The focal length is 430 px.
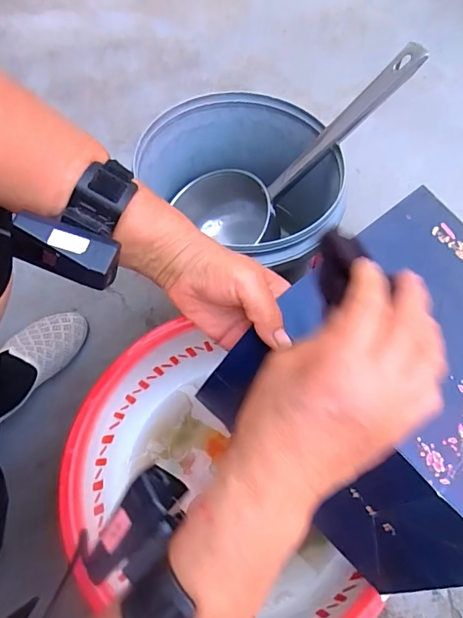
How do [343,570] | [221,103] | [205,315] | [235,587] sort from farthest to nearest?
[221,103] → [343,570] → [205,315] → [235,587]

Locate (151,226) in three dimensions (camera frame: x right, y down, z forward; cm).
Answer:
(-5.8, -6.1, 32.0)

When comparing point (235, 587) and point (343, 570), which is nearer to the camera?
point (235, 587)

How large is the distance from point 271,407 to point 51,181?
21.9cm

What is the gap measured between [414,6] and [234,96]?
84.3cm

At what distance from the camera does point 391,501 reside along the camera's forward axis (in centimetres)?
32.5

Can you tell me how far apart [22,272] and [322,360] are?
2.098ft

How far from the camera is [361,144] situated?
35.56 inches

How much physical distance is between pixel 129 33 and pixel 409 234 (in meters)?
1.079

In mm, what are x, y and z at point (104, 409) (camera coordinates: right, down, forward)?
(-158, 126, 544)

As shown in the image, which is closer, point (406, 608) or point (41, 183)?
point (41, 183)

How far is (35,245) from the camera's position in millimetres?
295

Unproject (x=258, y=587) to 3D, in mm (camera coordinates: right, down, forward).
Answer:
(14, 142, 217)

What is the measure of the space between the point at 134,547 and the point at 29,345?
0.471 m

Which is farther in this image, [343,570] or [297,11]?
[297,11]

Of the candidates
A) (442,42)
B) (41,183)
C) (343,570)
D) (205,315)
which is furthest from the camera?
(442,42)

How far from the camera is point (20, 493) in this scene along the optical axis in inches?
23.21

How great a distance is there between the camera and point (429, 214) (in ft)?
1.620

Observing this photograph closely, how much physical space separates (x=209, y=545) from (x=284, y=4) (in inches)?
50.60

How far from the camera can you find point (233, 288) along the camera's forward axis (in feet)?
1.001

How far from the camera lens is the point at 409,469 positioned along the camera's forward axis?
11.69 inches

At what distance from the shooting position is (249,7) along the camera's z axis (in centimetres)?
110.0

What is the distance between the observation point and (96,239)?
301mm
